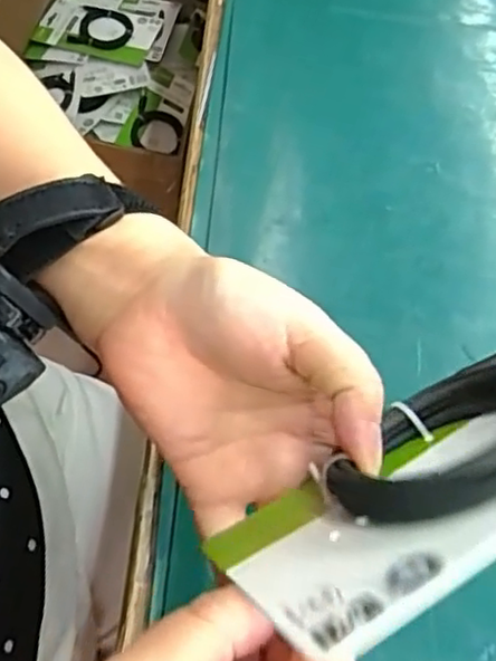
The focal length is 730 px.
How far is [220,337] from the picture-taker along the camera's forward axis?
257 mm

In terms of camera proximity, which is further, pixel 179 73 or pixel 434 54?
pixel 179 73

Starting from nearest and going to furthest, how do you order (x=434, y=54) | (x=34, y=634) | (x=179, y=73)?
1. (x=34, y=634)
2. (x=434, y=54)
3. (x=179, y=73)

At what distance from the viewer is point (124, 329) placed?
0.877 ft

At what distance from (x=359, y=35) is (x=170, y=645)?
411 millimetres

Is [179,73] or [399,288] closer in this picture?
[399,288]

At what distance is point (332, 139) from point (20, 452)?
0.865 ft

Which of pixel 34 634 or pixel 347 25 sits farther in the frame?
pixel 347 25

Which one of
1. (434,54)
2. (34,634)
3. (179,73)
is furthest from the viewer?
(179,73)

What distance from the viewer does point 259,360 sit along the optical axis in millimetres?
257

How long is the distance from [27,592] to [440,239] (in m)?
0.29

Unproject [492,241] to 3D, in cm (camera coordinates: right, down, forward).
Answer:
(13.9, -5.3, 41.9)

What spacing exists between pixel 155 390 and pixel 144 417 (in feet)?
0.04

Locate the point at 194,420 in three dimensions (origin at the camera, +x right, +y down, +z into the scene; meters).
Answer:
(-0.020, 0.031, 0.271)

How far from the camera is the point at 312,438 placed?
279 millimetres

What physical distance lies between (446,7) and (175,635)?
1.487 feet

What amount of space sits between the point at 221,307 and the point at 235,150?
205 millimetres

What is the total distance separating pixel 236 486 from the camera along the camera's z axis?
0.27 m

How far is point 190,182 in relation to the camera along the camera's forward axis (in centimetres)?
41.6

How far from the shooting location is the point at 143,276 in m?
0.27

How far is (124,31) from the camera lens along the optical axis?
3.302 ft

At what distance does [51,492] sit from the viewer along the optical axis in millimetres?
440

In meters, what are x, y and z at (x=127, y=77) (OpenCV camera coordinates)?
(-0.174, -0.367, 1.003)
